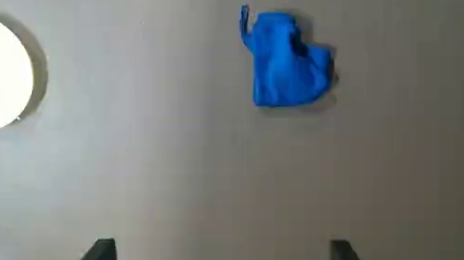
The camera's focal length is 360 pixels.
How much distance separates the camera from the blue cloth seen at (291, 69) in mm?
544
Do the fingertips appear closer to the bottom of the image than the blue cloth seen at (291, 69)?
yes
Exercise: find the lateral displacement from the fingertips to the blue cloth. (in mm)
76 to the right
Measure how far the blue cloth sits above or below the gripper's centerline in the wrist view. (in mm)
81 up
